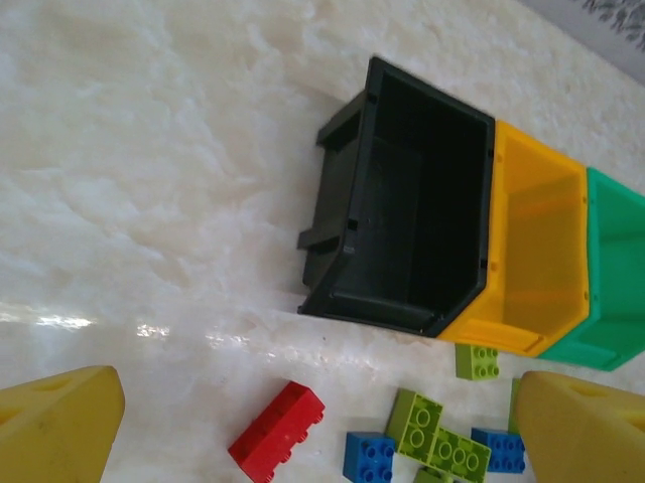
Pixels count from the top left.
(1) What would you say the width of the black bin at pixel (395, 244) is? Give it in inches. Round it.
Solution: 5
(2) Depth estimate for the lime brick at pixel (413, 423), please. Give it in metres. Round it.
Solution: 0.32
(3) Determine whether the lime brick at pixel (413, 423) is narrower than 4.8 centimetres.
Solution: yes
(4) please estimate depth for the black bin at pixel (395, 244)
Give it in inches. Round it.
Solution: 14
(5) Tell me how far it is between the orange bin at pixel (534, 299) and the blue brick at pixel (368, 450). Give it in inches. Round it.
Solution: 8
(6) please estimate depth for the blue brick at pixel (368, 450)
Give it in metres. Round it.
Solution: 0.29
